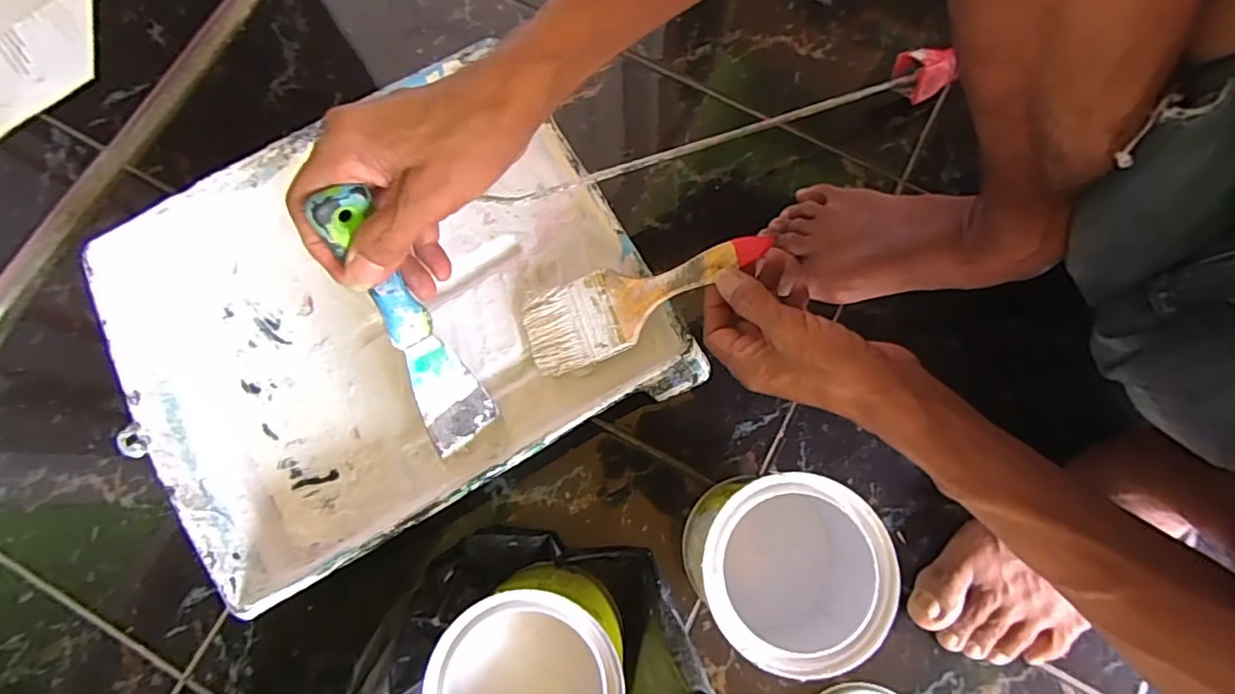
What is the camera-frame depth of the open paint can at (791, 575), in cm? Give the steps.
Edges: (688, 575), (901, 575)
Actual size across the view ≈ 13.6 cm
Size in the image = 901 − 688 = 213 px
Focal length ≈ 610 px
Depth = focal length × actual size / size in the image = 610 × 13.6 / 213 = 38.9 cm
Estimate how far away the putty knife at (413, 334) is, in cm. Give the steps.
Edges: (325, 187), (472, 438)
Actual size across the view ≈ 16.8 cm
Size in the image = √((472 − 325)² + (438 − 187)²) = 291 px
Depth = focal length × actual size / size in the image = 610 × 16.8 / 291 = 35.2 cm
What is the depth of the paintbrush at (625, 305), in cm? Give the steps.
Edges: (526, 341), (772, 245)
Actual size across the view ≈ 17.9 cm
Size in the image = √((772 − 526)² + (341 − 245)²) = 264 px
Depth = focal length × actual size / size in the image = 610 × 17.9 / 264 = 41.4 cm
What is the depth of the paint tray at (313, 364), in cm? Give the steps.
Edges: (123, 453), (605, 200)
Actual size across the view ≈ 40.5 cm
Size in the image = √((605 − 123)² + (453 − 200)²) = 544 px
Depth = focal length × actual size / size in the image = 610 × 40.5 / 544 = 45.4 cm
